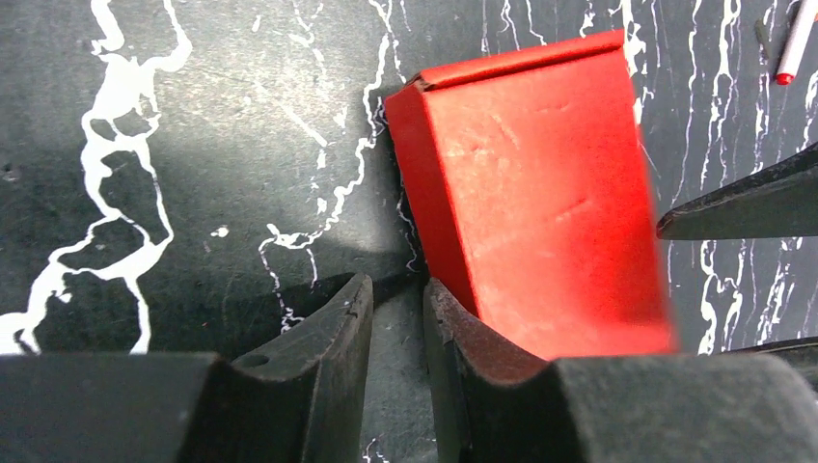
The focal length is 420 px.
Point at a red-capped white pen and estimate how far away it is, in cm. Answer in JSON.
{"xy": [788, 72], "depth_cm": 28.7}
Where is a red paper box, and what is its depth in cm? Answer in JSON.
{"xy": [515, 130], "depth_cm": 13.4}
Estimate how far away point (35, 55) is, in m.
0.097
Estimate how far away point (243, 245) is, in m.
0.127
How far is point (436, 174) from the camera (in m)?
0.129
